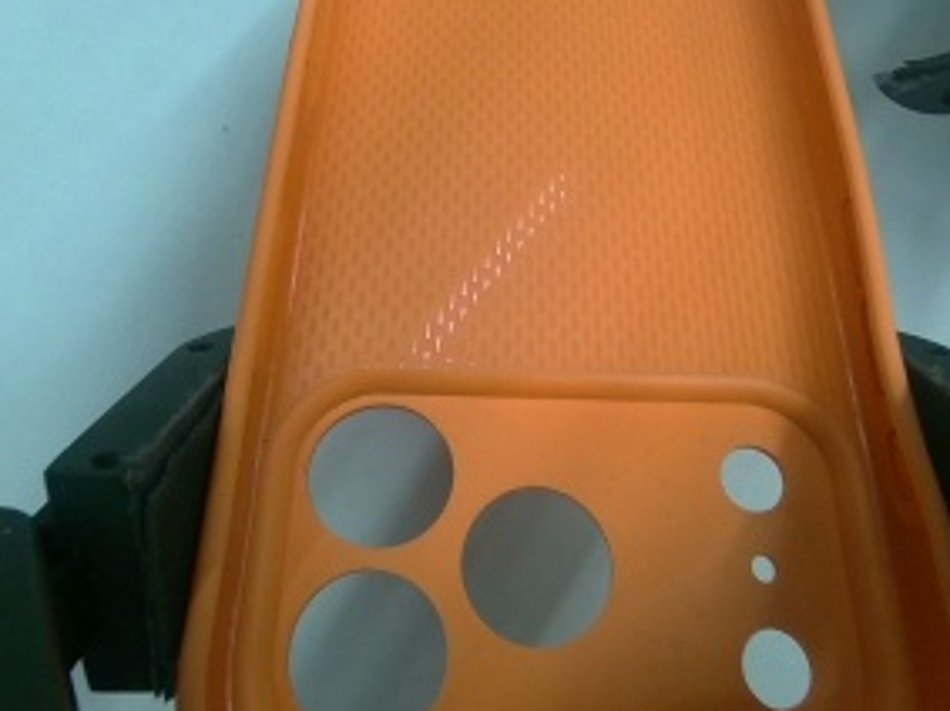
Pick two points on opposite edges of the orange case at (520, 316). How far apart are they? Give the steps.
True size ≈ 6.9 cm
Edges: (243, 316), (887, 316)
Apparent size = 887 − 243 = 644 px
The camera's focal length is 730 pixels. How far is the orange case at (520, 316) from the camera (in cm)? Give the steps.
Distance = focal length × true size / apparent size = 730 × 6.9 / 644 = 7.8 cm
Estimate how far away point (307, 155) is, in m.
0.089
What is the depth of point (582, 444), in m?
0.077
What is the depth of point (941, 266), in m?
0.175
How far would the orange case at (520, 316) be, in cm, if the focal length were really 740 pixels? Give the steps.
Distance = focal length × true size / apparent size = 740 × 6.9 / 644 = 7.9 cm
